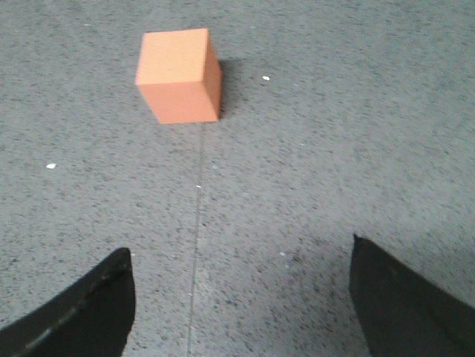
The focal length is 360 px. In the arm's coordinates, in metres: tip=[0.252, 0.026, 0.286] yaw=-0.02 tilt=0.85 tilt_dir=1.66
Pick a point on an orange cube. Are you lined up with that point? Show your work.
Orange cube: pixel (179, 71)
Going straight down, the gripper lands at: (277, 324)
Gap right in the image ≈ -0.067 m
Gap up in the image ≈ 0.199 m
Image right, in the arm's axes = (cos(yaw), sin(yaw)) = (cos(-0.02), sin(-0.02)) = (1.000, -0.020)
Image up, in the arm's axes = (-sin(yaw), cos(yaw)) = (0.020, 1.000)
Move = gap right × image right + gap up × image up = -0.067 × (1.000, -0.020) + 0.199 × (0.020, 1.000) = (-0.063, 0.200) m
New position = tip + move = (0.252, 0.026) + (-0.063, 0.200) = (0.189, 0.226) m
Distance to move = √((-0.063)² + 0.200²) = 0.210 m
Lined up (within 0.02 m)? 0.210 ≥ 0.02, so no
